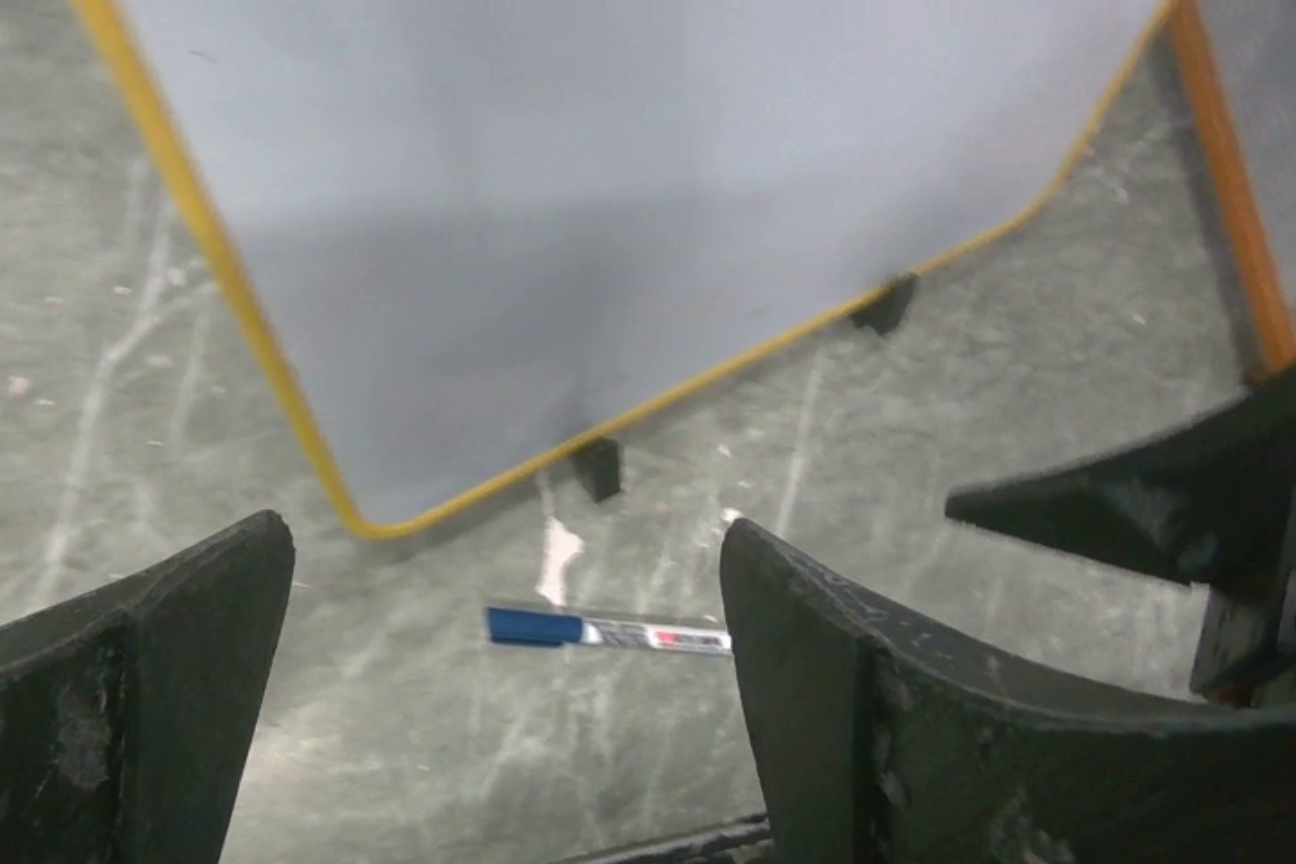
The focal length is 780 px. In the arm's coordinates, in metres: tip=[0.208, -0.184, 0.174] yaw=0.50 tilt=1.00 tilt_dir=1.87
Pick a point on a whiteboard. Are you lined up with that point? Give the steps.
Whiteboard: pixel (535, 202)
Spot straight below the gripper: (412, 514)
Gap right in the picture ≈ 0.016 m
Gap up in the picture ≈ 0.079 m
Picture right, in the arm's axes = (cos(yaw), sin(yaw)) = (cos(0.50), sin(0.50)) = (0.878, 0.479)
Picture up, in the arm's axes = (-sin(yaw), cos(yaw)) = (-0.479, 0.878)
Move = gap right × picture right + gap up × picture up = 0.016 × (0.878, 0.479) + 0.079 × (-0.479, 0.878) = (-0.024, 0.077) m
New position = tip + move = (0.208, -0.184) + (-0.024, 0.077) = (0.184, -0.107) m
Length of the move = √((-0.024)² + 0.077²) = 0.081 m
Lined up (within 0.02 m)? 0.081 ≥ 0.02, so no
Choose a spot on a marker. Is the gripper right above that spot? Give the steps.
Marker: pixel (546, 629)
Spot straight below the gripper: (412, 514)
Gap right in the picture ≈ 0.059 m
Gap up in the picture ≈ -0.047 m
Picture right, in the arm's axes = (cos(yaw), sin(yaw)) = (cos(0.50), sin(0.50)) = (0.878, 0.479)
Picture up, in the arm's axes = (-sin(yaw), cos(yaw)) = (-0.479, 0.878)
Move = gap right × picture right + gap up × picture up = 0.059 × (0.878, 0.479) + (-0.047) × (-0.479, 0.878) = (0.074, -0.013) m
New position = tip + move = (0.208, -0.184) + (0.074, -0.013) = (0.282, -0.197) m
Length of the move = √(0.074² + (-0.013)²) = 0.075 m
Lined up (within 0.02 m)? 0.075 ≥ 0.02, so no
